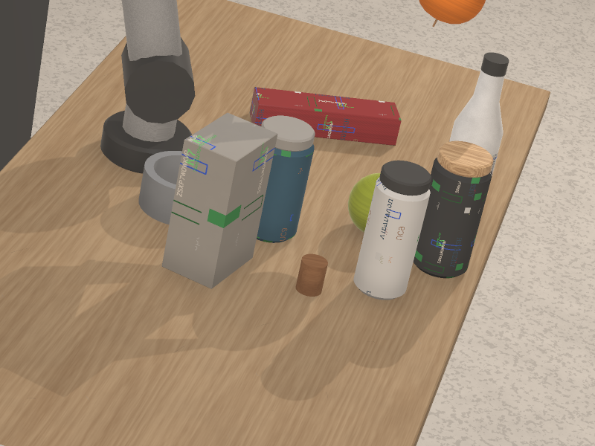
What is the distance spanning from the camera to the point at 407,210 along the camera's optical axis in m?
2.236

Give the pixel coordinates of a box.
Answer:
[219,199]

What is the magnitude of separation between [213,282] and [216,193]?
0.110 m

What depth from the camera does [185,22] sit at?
9.379 feet

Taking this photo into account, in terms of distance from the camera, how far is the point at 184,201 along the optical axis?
7.297ft

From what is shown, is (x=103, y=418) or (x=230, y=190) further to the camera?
(x=230, y=190)

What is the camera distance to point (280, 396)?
82.43 inches

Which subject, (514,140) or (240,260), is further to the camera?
(514,140)

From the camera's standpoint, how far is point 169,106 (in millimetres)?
2417

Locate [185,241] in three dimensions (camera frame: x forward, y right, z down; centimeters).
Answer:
(224.4, -12.4, 2.0)

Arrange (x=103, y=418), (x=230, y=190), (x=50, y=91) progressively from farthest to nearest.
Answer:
(x=50, y=91), (x=230, y=190), (x=103, y=418)

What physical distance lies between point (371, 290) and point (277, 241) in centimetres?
13.9

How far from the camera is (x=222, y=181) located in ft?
7.186

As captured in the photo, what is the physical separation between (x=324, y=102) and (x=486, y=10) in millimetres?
2207

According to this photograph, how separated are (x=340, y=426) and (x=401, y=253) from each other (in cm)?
27.3

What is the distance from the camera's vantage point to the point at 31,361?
2.065 meters

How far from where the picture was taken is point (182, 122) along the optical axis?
8.499 ft

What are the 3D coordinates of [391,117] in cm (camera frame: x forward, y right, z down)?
(262.5, 12.2, -13.7)
